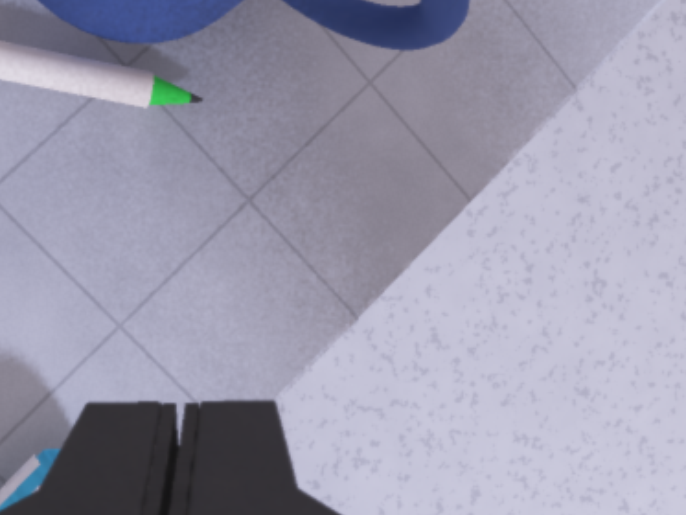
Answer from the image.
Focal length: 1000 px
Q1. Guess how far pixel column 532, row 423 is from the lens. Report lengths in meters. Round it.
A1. 1.24 m

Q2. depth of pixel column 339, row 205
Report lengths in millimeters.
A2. 272 mm

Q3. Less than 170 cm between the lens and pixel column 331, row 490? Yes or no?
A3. yes

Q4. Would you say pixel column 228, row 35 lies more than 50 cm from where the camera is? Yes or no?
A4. no

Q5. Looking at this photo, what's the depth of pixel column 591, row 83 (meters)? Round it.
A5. 1.24 m

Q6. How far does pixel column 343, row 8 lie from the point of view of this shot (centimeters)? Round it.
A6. 23 cm

